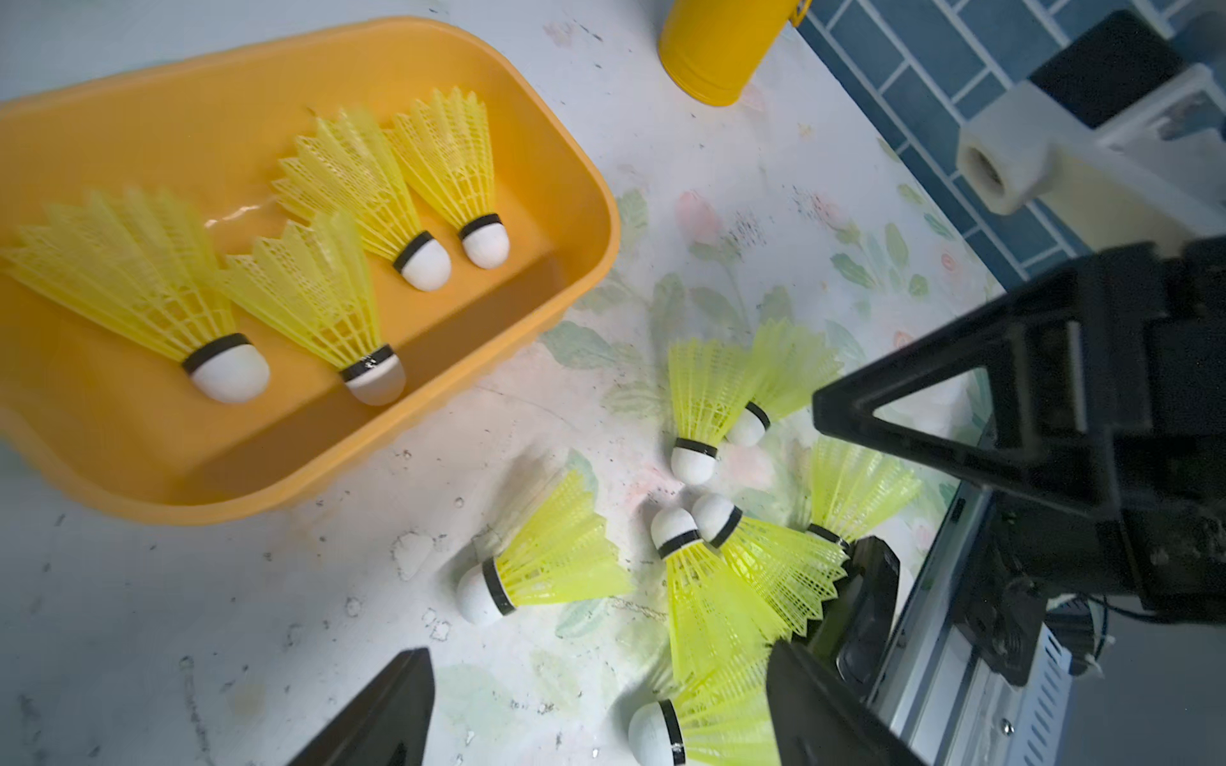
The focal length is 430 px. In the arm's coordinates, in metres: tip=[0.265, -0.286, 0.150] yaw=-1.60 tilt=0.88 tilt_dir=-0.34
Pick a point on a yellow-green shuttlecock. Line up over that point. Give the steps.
Yellow-green shuttlecock: pixel (555, 565)
Going straight down, the gripper lands at: (511, 613)
Error right in the image ≈ 0.016 m
Error up in the image ≈ 0.019 m
Image right, in the arm's axes = (cos(yaw), sin(yaw)) = (cos(-1.60), sin(-1.60)) = (-0.029, -1.000)
Image up, in the arm's axes = (-sin(yaw), cos(yaw)) = (1.000, -0.029)
Move = error right · image right + error up · image up = 0.016 · (-0.029, -1.000) + 0.019 · (1.000, -0.029) = (0.019, -0.017) m
Goal = tip + move = (0.265, -0.286) + (0.019, -0.017) = (0.284, -0.303) m
Distance to move = √(0.019² + (-0.017)²) = 0.025 m
Lined up already (within 0.02 m)? 0.025 ≥ 0.02, so no
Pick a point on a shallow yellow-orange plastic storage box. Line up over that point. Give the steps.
Shallow yellow-orange plastic storage box: pixel (159, 456)
Going straight down, the gripper lands at: (511, 613)
Error right in the image ≈ -0.152 m
Error up in the image ≈ 0.061 m
Image right, in the arm's axes = (cos(yaw), sin(yaw)) = (cos(-1.60), sin(-1.60)) = (-0.029, -1.000)
Image up, in the arm's axes = (-sin(yaw), cos(yaw)) = (1.000, -0.029)
Move = error right · image right + error up · image up = -0.152 · (-0.029, -1.000) + 0.061 · (1.000, -0.029) = (0.065, 0.150) m
Goal = tip + move = (0.265, -0.286) + (0.065, 0.150) = (0.330, -0.136) m
Distance to move = √(0.065² + 0.150²) = 0.163 m
Lined up already (within 0.02 m)? 0.163 ≥ 0.02, so no
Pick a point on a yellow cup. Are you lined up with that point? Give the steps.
Yellow cup: pixel (717, 36)
Going straight down, the gripper lands at: (511, 613)
Error right in the image ≈ 0.131 m
Error up in the image ≈ 0.399 m
Image right, in the arm's axes = (cos(yaw), sin(yaw)) = (cos(-1.60), sin(-1.60)) = (-0.029, -1.000)
Image up, in the arm's axes = (-sin(yaw), cos(yaw)) = (1.000, -0.029)
Move = error right · image right + error up · image up = 0.131 · (-0.029, -1.000) + 0.399 · (1.000, -0.029) = (0.395, -0.143) m
Goal = tip + move = (0.265, -0.286) + (0.395, -0.143) = (0.660, -0.429) m
Distance to move = √(0.395² + (-0.143)²) = 0.420 m
Lined up (within 0.02 m)? 0.420 ≥ 0.02, so no
